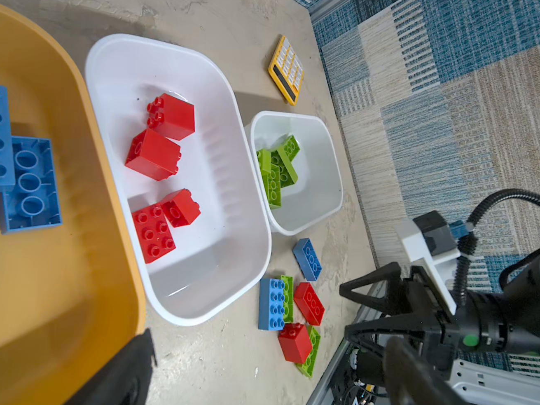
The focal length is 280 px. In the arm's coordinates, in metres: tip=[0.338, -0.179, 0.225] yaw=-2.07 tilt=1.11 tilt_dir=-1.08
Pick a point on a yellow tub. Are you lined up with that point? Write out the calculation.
Yellow tub: at (1, 348)
Spot straight below the gripper: (72, 331)
Gap right in the image: about -0.040 m
Gap up in the image: about -0.009 m
Image right, in the arm's axes = (cos(yaw), sin(yaw)) = (cos(-2.07), sin(-2.07)) = (-0.479, -0.878)
Image up, in the arm's axes = (-sin(yaw), cos(yaw)) = (0.878, -0.479)
Move = gap right * image right + gap up * image up = -0.040 * (-0.479, -0.878) + (-0.009) * (0.878, -0.479) = (0.011, 0.039) m
Goal = tip + move = (0.338, -0.179) + (0.011, 0.039) = (0.349, -0.140) m
Length of the move = sqrt(0.011^2 + 0.039^2) = 0.041 m
Lined up (within 0.02 m)? 0.041 >= 0.02, so no
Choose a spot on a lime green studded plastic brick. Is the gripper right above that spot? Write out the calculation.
Lime green studded plastic brick: at (286, 278)
Spot straight below the gripper: (72, 331)
Gap right in the image: about 0.280 m
Gap up in the image: about 0.059 m
Image right, in the arm's axes = (cos(yaw), sin(yaw)) = (cos(-2.07), sin(-2.07)) = (-0.479, -0.878)
Image up, in the arm's axes = (-sin(yaw), cos(yaw)) = (0.878, -0.479)
Move = gap right * image right + gap up * image up = 0.280 * (-0.479, -0.878) + 0.059 * (0.878, -0.479) = (-0.082, -0.274) m
Goal = tip + move = (0.338, -0.179) + (-0.082, -0.274) = (0.256, -0.453) m
Length of the move = sqrt((-0.082)^2 + (-0.274)^2) = 0.286 m
Lined up (within 0.02 m)? 0.286 >= 0.02, so no
